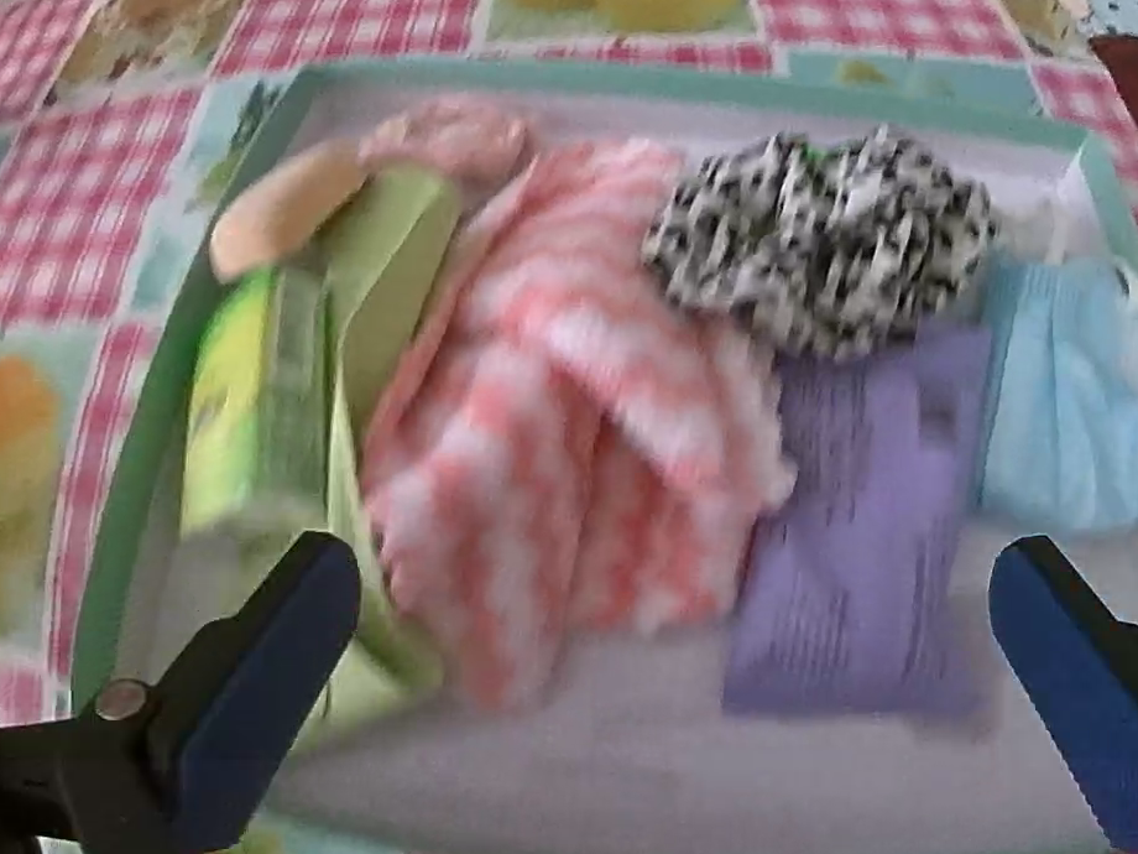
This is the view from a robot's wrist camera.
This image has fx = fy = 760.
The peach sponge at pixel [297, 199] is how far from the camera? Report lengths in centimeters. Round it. 18 centimeters
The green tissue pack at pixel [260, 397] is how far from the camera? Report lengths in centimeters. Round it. 16 centimeters
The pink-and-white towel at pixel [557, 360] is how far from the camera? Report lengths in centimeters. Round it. 16 centimeters
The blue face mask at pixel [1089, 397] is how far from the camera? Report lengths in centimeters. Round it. 18 centimeters
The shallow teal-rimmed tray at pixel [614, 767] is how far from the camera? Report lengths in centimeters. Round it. 16 centimeters
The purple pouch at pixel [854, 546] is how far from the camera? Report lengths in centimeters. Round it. 17 centimeters
